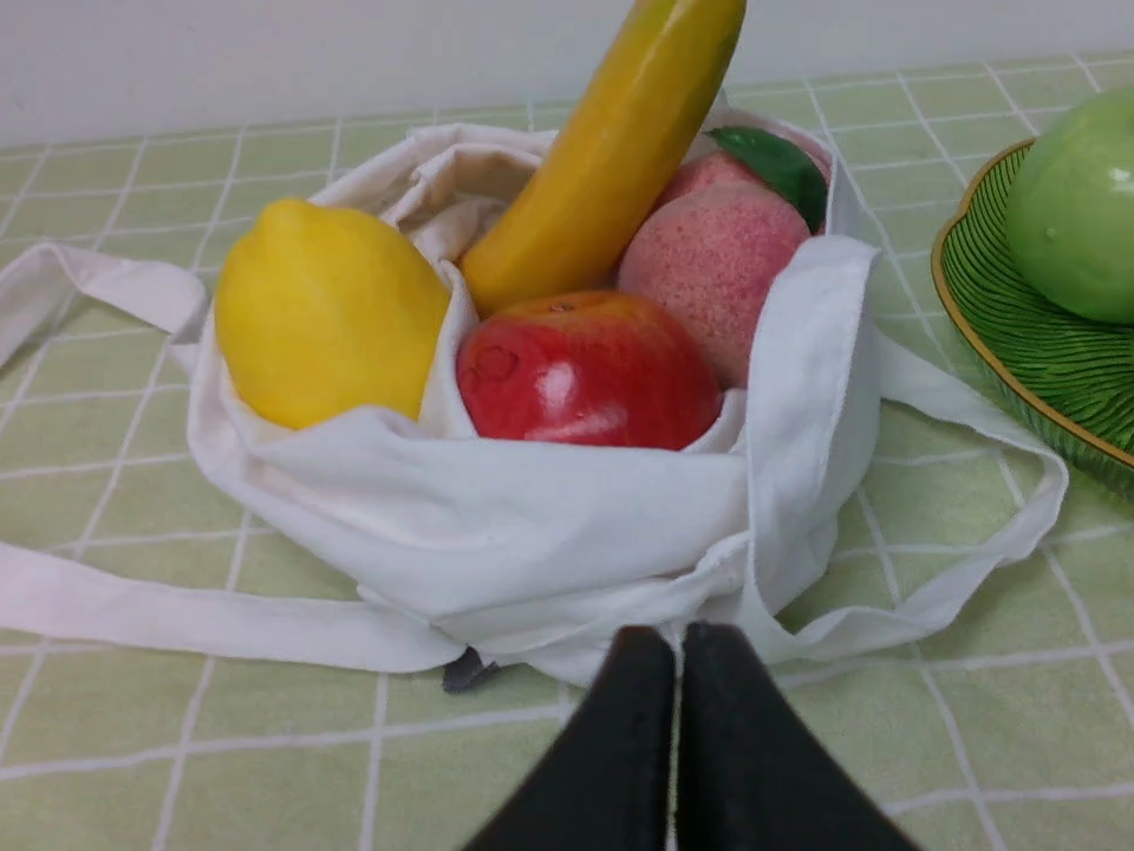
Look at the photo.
The real-world distance between the yellow lemon at x=324, y=309 and the pink peach at x=709, y=253 is approximately 10.3 centimetres.
To grasp the red apple at x=586, y=371, the gripper must open about 6.6 centimetres.
Along the camera's viewing axis, the green apple at x=1129, y=201 is 34.0 centimetres out.
Comparing how far the pink peach and the white cloth bag are from the camera, the farther is the pink peach.
The distance between the lens and the yellow lemon is 27.1 centimetres.
In this photo, of the red apple at x=586, y=371 and the banana, the one closer to the camera is the red apple.
